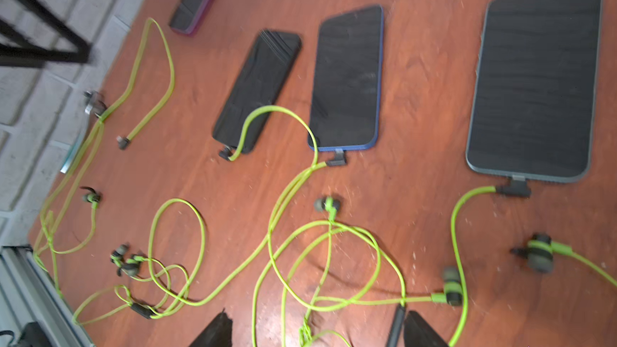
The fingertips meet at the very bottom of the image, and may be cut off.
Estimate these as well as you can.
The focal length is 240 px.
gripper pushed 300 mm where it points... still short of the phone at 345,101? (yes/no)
No.

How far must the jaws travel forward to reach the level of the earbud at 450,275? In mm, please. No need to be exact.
65 mm.

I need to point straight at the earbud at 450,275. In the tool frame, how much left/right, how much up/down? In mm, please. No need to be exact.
Right: 92 mm, then down: 38 mm.

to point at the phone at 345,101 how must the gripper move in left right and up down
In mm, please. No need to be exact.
Right: 24 mm, then up: 55 mm.

